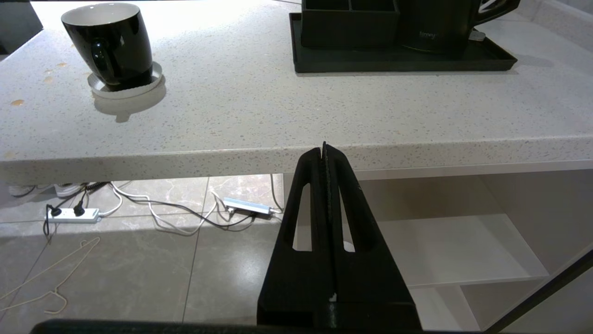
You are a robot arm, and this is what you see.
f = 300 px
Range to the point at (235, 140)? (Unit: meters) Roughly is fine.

0.33

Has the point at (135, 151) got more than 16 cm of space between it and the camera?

yes

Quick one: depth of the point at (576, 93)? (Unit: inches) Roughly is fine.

16

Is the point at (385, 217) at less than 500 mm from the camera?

no

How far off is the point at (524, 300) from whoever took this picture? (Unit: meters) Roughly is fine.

0.70

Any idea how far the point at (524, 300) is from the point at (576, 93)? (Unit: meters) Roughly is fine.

0.54

